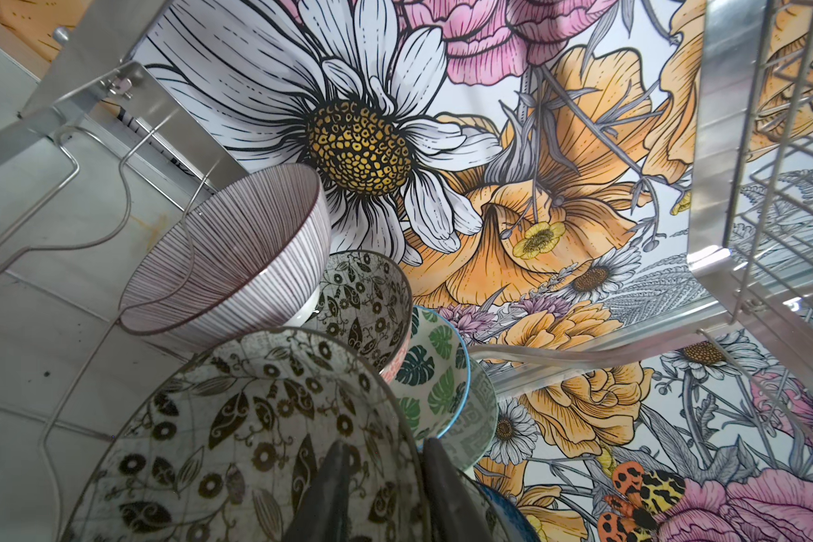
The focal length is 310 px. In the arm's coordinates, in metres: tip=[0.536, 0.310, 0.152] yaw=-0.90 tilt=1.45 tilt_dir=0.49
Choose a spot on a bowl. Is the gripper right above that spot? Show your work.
Bowl: at (205, 471)
Going straight down, the gripper lands at: (223, 509)
Gap right in the image ≈ -0.010 m
Gap up in the image ≈ 0.010 m
Image right, in the arm's axes = (cos(yaw), sin(yaw)) = (cos(-0.90), sin(-0.90)) = (0.622, -0.783)
Image up, in the arm's axes = (-sin(yaw), cos(yaw)) = (0.783, 0.622)
Move = gap right * image right + gap up * image up = -0.010 * (0.622, -0.783) + 0.010 * (0.783, 0.622) = (0.002, 0.014) m
New position = tip + move = (0.536, 0.310) + (0.002, 0.014) = (0.538, 0.324) m
Distance to move = sqrt(0.002^2 + 0.014^2) = 0.014 m
Lined up (within 0.02 m)? 0.014 < 0.02, so yes
